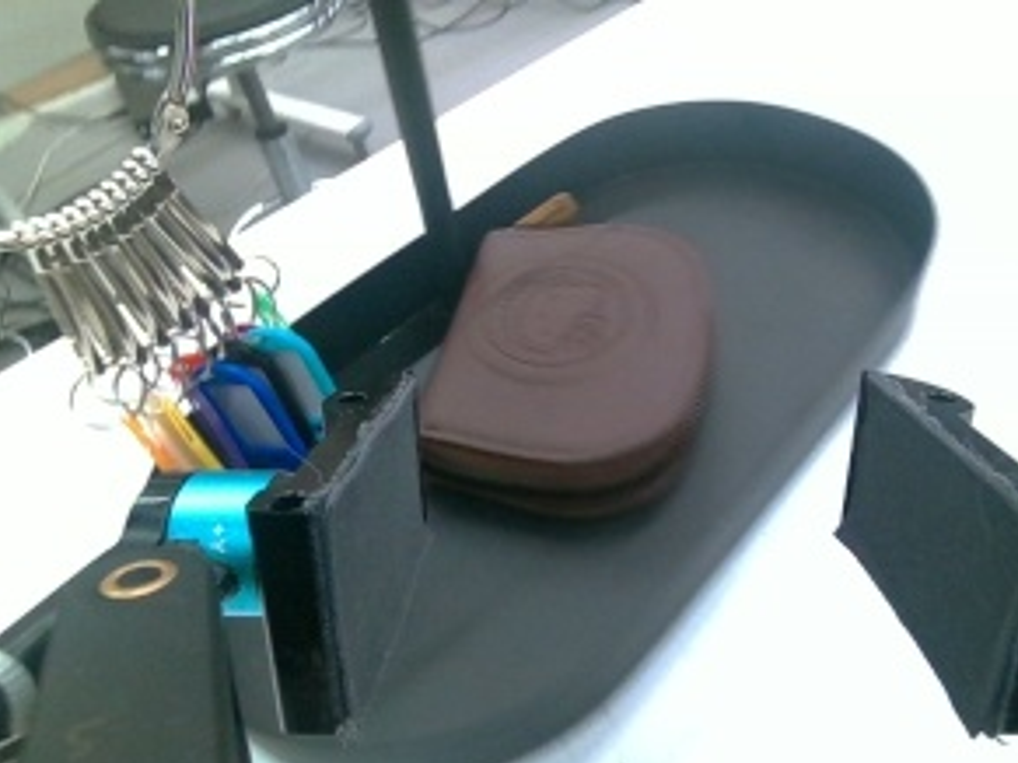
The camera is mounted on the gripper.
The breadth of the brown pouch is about 3 inches.
